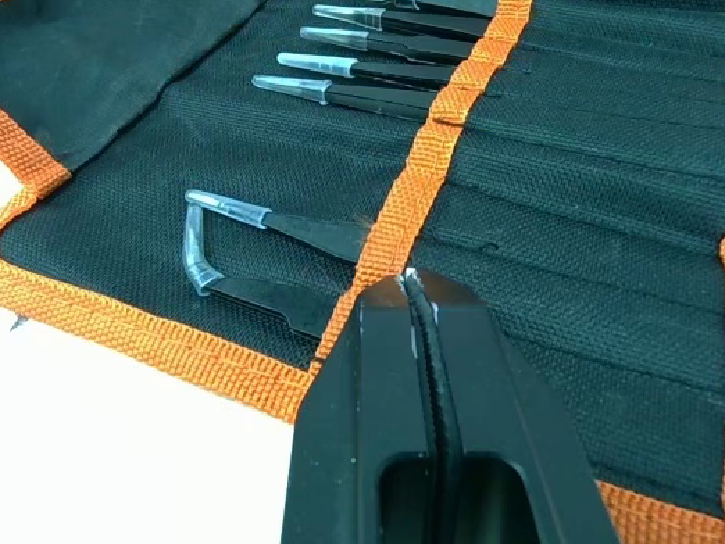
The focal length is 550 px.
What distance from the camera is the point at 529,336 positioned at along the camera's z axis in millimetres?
101

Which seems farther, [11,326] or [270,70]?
[270,70]

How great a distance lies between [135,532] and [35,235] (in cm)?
7.6

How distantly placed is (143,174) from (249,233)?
0.039 meters

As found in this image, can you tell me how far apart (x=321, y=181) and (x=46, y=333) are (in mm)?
69

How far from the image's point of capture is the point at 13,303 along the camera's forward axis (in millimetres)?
119

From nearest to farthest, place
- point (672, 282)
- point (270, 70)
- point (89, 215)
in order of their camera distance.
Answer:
1. point (672, 282)
2. point (89, 215)
3. point (270, 70)

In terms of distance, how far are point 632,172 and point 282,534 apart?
0.332ft

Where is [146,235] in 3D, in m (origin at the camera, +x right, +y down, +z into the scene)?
(-0.050, -0.008, 0.128)

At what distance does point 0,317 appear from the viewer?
0.117 m

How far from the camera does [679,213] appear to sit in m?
0.113

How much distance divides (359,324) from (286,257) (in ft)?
0.148

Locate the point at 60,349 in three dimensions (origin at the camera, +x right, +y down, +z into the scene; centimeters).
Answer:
(-6.1, 1.6, 11.1)

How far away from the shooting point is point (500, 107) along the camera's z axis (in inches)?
5.42

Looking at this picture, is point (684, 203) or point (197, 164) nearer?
point (684, 203)

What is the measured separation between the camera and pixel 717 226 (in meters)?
0.111

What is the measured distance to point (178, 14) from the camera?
0.176 metres

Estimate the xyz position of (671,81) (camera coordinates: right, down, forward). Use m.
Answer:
(0.080, -0.049, 0.143)

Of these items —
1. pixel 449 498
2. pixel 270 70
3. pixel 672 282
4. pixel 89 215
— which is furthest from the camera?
pixel 270 70

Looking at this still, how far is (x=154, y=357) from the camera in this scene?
107 mm

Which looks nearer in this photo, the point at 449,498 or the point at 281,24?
the point at 449,498

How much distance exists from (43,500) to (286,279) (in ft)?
0.191

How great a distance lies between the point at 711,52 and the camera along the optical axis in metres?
0.151
